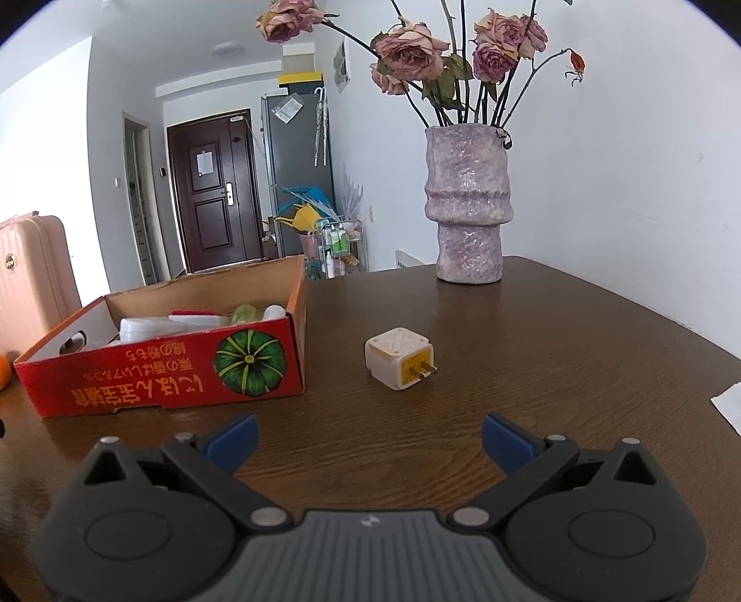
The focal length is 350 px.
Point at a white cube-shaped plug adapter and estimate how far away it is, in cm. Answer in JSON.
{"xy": [399, 356], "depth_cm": 26.0}
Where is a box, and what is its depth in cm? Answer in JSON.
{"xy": [230, 364], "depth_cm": 25.0}
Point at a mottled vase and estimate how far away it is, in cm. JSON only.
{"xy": [467, 189], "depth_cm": 43.1}
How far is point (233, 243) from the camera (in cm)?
428.6
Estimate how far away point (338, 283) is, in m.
0.56
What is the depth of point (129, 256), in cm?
258.4
